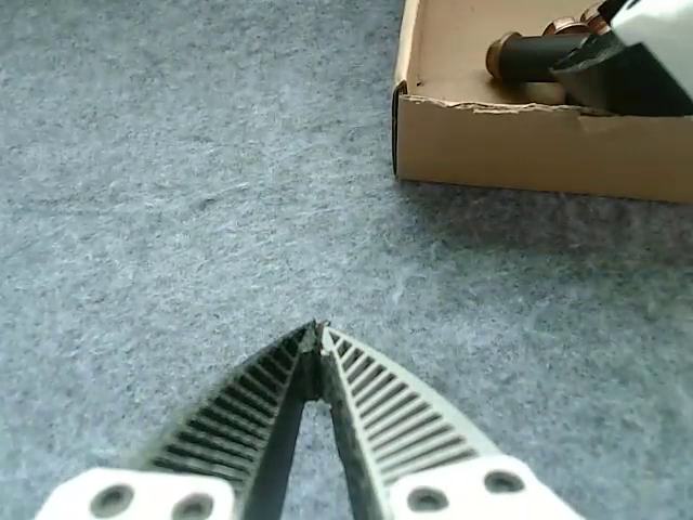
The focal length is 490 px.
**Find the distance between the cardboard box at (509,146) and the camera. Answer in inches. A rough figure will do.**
~7 inches

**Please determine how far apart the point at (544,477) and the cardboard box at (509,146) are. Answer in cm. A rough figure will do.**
~11 centimeters

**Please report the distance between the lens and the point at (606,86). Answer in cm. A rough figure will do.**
~14 centimeters

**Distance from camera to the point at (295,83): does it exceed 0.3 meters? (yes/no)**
no

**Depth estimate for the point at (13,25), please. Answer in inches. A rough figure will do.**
~11 inches

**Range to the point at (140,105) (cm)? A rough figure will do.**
~23 centimeters

